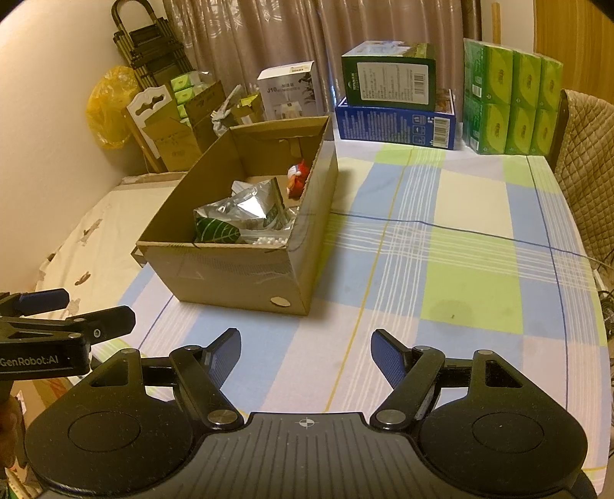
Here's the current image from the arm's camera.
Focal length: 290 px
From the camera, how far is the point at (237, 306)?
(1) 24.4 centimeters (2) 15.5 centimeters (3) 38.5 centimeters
3
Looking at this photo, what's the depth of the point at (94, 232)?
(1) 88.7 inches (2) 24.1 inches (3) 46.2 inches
3
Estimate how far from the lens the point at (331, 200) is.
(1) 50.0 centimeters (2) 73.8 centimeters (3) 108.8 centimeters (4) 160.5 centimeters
1
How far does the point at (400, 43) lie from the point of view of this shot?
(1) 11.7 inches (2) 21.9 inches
2
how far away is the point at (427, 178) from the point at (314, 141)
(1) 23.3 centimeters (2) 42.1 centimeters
1
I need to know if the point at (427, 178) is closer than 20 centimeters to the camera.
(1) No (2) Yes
1
